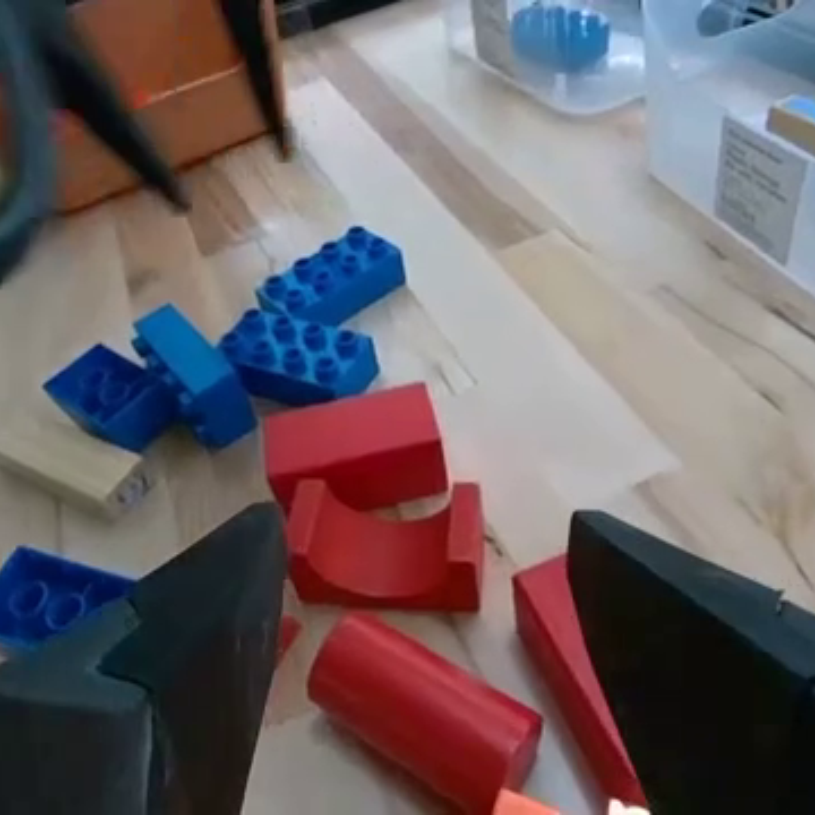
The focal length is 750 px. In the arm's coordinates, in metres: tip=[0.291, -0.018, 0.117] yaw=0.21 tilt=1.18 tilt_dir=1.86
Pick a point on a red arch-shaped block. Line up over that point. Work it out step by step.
Red arch-shaped block: at (372, 562)
Where the gripper would land: (498, 787)
Offset right in the image: about -0.032 m
Offset up in the image: about 0.075 m
Image right, in the arm's axes = (cos(yaw), sin(yaw)) = (cos(0.21), sin(0.21)) = (0.978, 0.208)
Image up, in the arm's axes = (-sin(yaw), cos(yaw)) = (-0.208, 0.978)
Move = offset right * image right + offset up * image up = -0.032 * (0.978, 0.208) + 0.075 * (-0.208, 0.978) = (-0.047, 0.067) m
New position = tip + move = (0.291, -0.018) + (-0.047, 0.067) = (0.244, 0.049) m
Distance to move = sqrt((-0.047)^2 + 0.067^2) = 0.082 m
Lined up before the move (within 0.02 m)? 0.082 >= 0.02, so no
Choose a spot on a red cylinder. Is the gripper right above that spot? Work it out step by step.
Red cylinder: at (424, 711)
Where the gripper would land: (498, 787)
Offset right in the image: about -0.016 m
Offset up in the image: about 0.019 m
Image right, in the arm's axes = (cos(yaw), sin(yaw)) = (cos(0.21), sin(0.21)) = (0.978, 0.208)
Image up, in the arm's axes = (-sin(yaw), cos(yaw)) = (-0.208, 0.978)
Move = offset right * image right + offset up * image up = -0.016 * (0.978, 0.208) + 0.019 * (-0.208, 0.978) = (-0.020, 0.015) m
New position = tip + move = (0.291, -0.018) + (-0.020, 0.015) = (0.271, -0.003) m
Distance to move = sqrt((-0.020)^2 + 0.015^2) = 0.025 m
Lined up (within 0.02 m)? 0.025 >= 0.02, so no
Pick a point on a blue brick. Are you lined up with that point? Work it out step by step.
Blue brick: at (347, 275)
Where the gripper would land: (498, 787)
Offset right in the image: about -0.041 m
Offset up in the image: about 0.226 m
Image right, in the arm's axes = (cos(yaw), sin(yaw)) = (cos(0.21), sin(0.21)) = (0.978, 0.208)
Image up, in the arm's axes = (-sin(yaw), cos(yaw)) = (-0.208, 0.978)
Move = offset right * image right + offset up * image up = -0.041 * (0.978, 0.208) + 0.226 * (-0.208, 0.978) = (-0.087, 0.212) m
New position = tip + move = (0.291, -0.018) + (-0.087, 0.212) = (0.204, 0.194) m
Distance to move = sqrt((-0.087)^2 + 0.212^2) = 0.229 m
Lined up (within 0.02 m)? 0.229 >= 0.02, so no
